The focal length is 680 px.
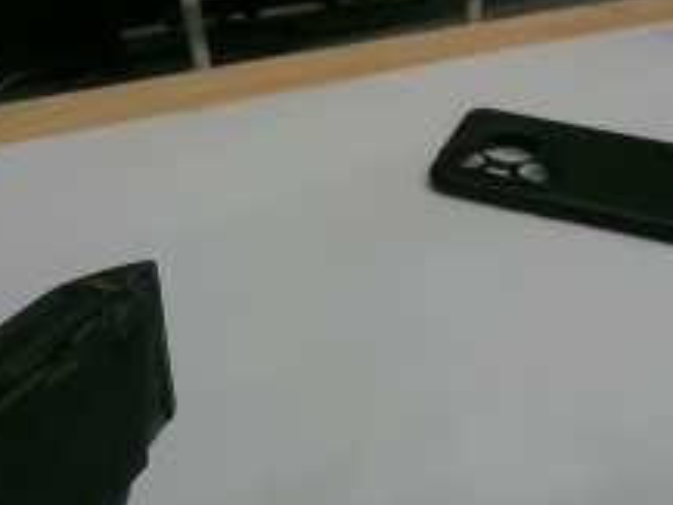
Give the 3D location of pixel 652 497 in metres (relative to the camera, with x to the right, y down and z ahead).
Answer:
(0.096, 0.074, 0.191)

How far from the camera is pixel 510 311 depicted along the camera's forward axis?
25.7 centimetres

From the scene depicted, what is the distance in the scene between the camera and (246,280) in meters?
0.282

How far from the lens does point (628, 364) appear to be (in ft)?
0.759

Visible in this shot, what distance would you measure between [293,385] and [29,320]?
16.5 cm

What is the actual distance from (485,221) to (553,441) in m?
0.119

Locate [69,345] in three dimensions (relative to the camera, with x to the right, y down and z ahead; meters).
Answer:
(-0.027, 0.010, 0.074)

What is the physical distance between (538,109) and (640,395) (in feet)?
0.688

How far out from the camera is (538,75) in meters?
0.416

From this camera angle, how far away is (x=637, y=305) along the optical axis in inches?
9.99

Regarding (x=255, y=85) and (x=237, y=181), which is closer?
(x=237, y=181)

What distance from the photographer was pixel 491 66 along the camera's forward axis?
16.89 inches

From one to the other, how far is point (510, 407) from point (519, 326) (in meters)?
0.039

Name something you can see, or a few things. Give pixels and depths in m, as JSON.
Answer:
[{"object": "black phone case", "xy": [612, 184], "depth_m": 0.302}]

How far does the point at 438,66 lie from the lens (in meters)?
0.432

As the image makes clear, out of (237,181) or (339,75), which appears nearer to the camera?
(237,181)

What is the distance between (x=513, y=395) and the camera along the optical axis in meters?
0.226

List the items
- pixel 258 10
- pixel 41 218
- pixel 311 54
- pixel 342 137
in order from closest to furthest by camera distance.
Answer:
pixel 41 218 < pixel 342 137 < pixel 311 54 < pixel 258 10
